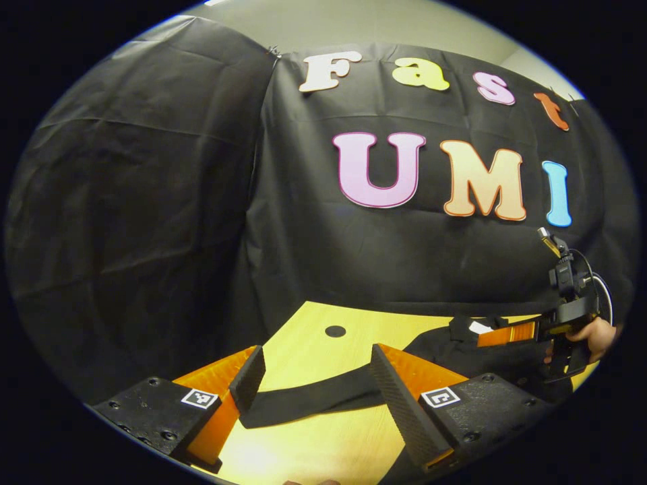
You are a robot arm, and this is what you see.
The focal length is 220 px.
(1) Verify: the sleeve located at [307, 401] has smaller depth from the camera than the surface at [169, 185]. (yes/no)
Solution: yes
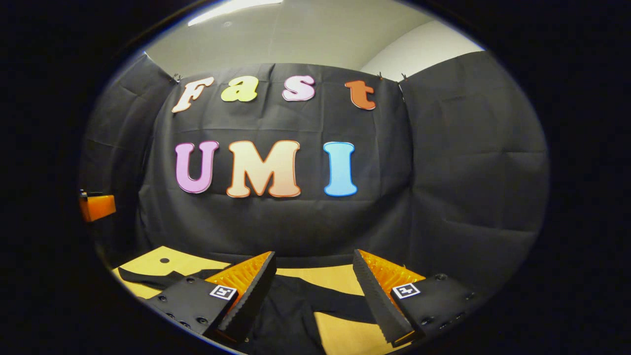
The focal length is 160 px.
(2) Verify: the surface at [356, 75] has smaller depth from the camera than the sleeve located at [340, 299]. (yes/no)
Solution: no
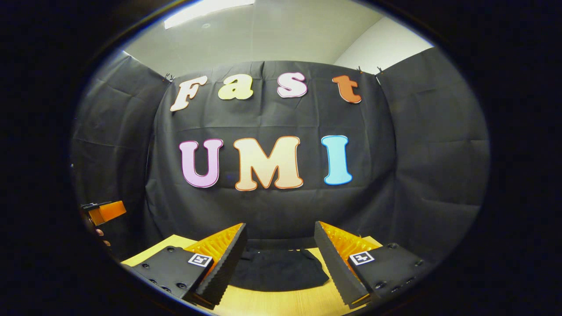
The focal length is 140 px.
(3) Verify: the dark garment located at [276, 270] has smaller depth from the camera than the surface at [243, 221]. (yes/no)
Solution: yes
